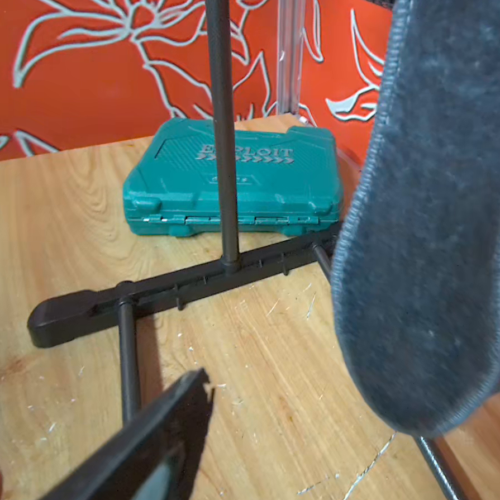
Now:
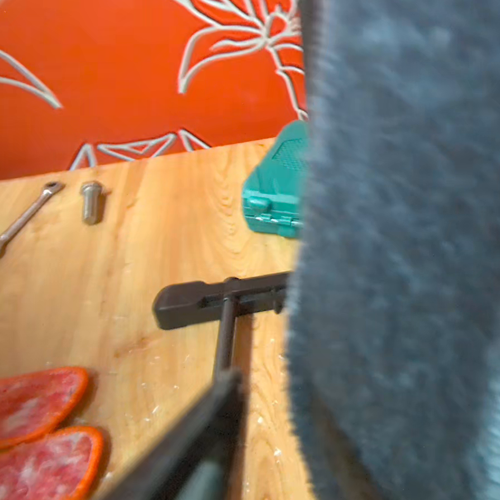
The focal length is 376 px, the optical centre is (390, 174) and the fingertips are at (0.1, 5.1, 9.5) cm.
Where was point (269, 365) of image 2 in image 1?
[180, 357]
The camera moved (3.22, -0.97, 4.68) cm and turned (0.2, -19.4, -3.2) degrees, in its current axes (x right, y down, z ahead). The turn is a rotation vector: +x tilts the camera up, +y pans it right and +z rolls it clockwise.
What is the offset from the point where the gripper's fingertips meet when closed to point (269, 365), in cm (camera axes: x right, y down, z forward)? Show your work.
Same point in image 1: (180, 357)
Lens distortion: small
With the camera's turn undone = (180, 357) rotated by (-0.2, 19.4, 3.2) degrees = (317, 330)
Disparity in x = 317 - 269 = 48 px
Pixels from centre = 317 - 390 = -73 px
Depth = (focal length * move right - pixels from centre * move ahead) / disparity = (376 * 3.22 - (-73) * 4.68) / 48 = (1210.72 - (-341.64)) / 48 = 1552.36 / 48 = 32.3 cm
Right of the camera ≈ -10.4 cm
Down from the camera ≈ 15.3 cm
From the fingertips = (right, down, depth) - fingertips = (-10.4, 15.3, 32.3) - (0.1, 5.1, 9.5) = (-10.5, 10.2, 22.8) cm
Between the fingers? no
